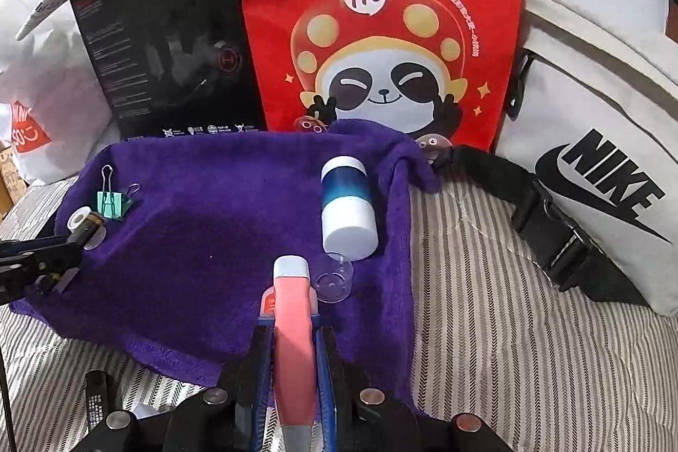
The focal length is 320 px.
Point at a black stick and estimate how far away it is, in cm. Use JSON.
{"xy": [96, 402], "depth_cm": 16.0}
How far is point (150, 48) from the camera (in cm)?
25.3
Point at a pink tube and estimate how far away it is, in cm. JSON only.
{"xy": [294, 338], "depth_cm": 11.5}
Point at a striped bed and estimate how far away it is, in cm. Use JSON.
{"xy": [519, 343], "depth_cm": 16.1}
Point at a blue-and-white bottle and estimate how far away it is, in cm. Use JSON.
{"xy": [347, 209], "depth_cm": 19.4}
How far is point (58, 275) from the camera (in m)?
0.195
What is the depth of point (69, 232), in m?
0.248
